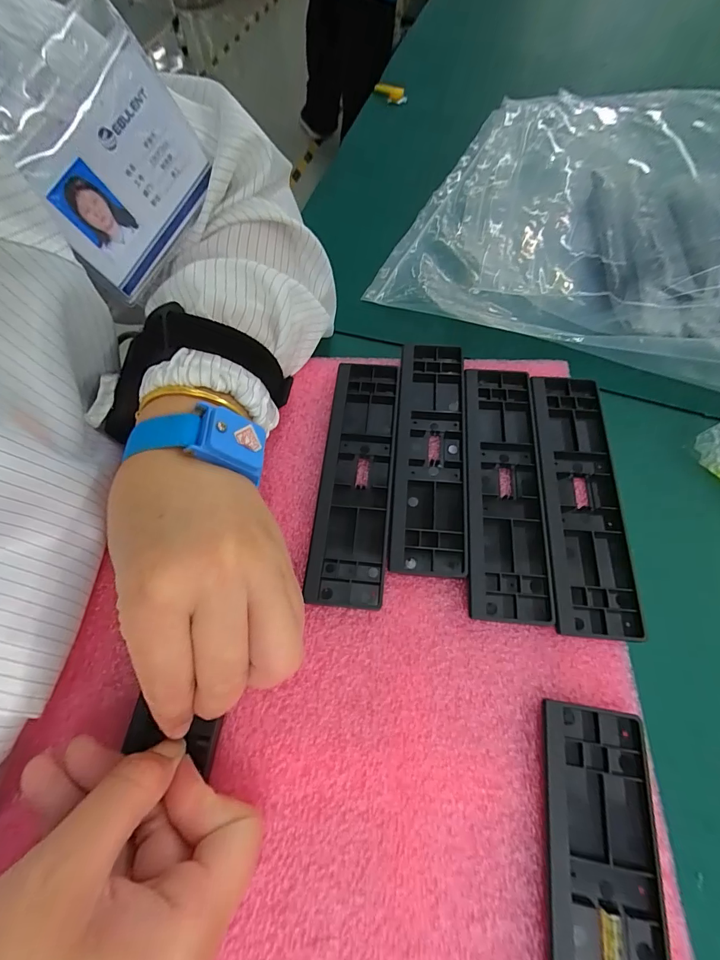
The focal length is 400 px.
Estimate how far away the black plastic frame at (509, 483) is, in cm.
23.6
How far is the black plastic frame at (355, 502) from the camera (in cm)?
24.3
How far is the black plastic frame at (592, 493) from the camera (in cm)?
23.0
